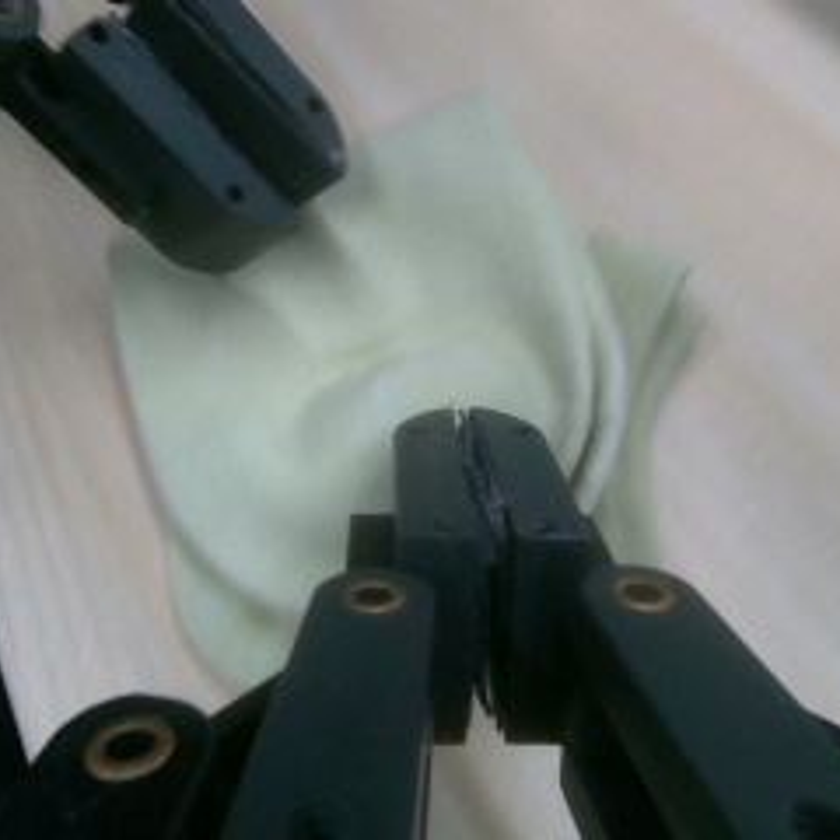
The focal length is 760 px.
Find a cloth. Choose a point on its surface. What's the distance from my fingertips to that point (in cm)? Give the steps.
Where the fingertips would meet: at (450, 464), depth ~ 11.2 cm
Cloth: at (386, 351), depth ~ 13.6 cm
Ahead = object depth - fingertip depth = 13.6 - 11.2 = 2.4 cm
Right of the fingertips ~ -1.0 cm
Down from the fingertips ~ -1.9 cm
Straight-line distance = sqrt(ahead**2 + right**2 + down**2) = sqrt(2.4**2 + (-1.0)**2 + (-1.9)**2) = 3.2 cm
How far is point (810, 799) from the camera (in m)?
0.041
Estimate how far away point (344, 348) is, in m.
0.138
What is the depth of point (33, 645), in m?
0.121
